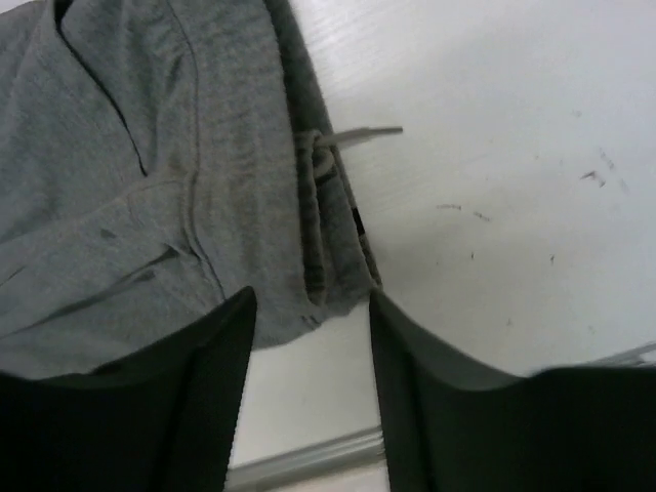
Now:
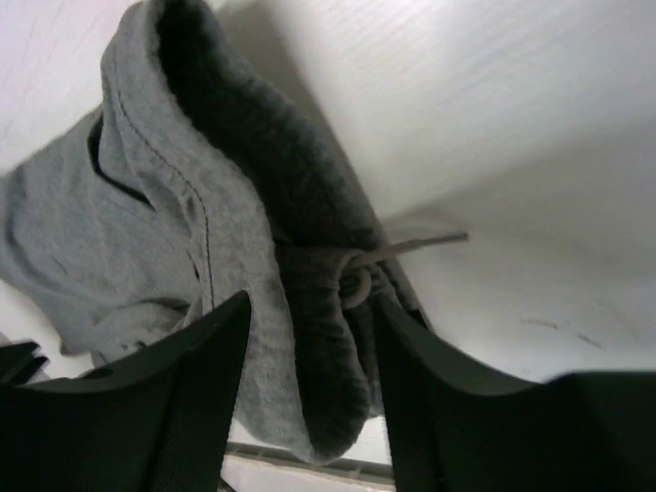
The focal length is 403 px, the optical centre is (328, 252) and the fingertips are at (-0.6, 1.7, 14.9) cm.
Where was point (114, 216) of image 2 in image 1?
[44, 100]
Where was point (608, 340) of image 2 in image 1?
[493, 213]
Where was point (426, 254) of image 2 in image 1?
[366, 148]
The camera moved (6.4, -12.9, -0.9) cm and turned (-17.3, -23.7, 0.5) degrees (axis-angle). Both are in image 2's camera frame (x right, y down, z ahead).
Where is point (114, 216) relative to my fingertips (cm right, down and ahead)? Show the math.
Same point in image 1: (44, 100)
Lens distortion: small
With the camera's turn undone = (44, 100) rotated by (17.3, 23.7, -0.5) degrees = (221, -14)
Parallax in y = -14 - 216 = -230 px
Pixels from centre = -14 - 252 = -266 px
Depth = (focal length · move down - pixels from centre · move ahead) / parallax = (403 · (-12.9) - (-266) · (-0.9)) / (-230) = (-5198.7 - 239.4) / (-230) = -5438.1 / (-230) = 23.6 cm
Right of the camera = (x - centre x) · depth / focal length = (114 - 328) · 23.6 / 403 = -12.5 cm
Down from the camera = (y - centre y) · depth / focal length = (216 - 252) · 23.6 / 403 = -2.1 cm
Offset = (right, down, depth) - fingertips = (-12.5, -2.1, 23.6) - (-0.6, 1.7, 14.9) = (-11.9, -3.8, 8.7) cm
Would closing now pinch that exact spot? no
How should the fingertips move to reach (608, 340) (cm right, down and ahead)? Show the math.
Same point in image 1: (493, 213)
Lens distortion: small
With the camera's turn undone = (493, 213) rotated by (17.3, 23.7, -0.5) degrees = (779, 38)
Parallax in y = 38 - 340 = -302 px
Pixels from centre = 38 - 252 = -214 px
Depth = (focal length · move down - pixels from centre · move ahead) / parallax = (403 · (-12.9) - (-214) · (-0.9)) / (-302) = (-5198.7 - 192.6) / (-302) = -5391.3 / (-302) = 17.9 cm
Right of the camera ≈ 12.7 cm
Down from the camera ≈ 4.0 cm
Offset = (right, down, depth) - fingertips = (12.7, 4.0, 17.9) - (-0.6, 1.7, 14.9) = (13.3, 2.3, 3.0) cm
Would closing now pinch that exact spot? no
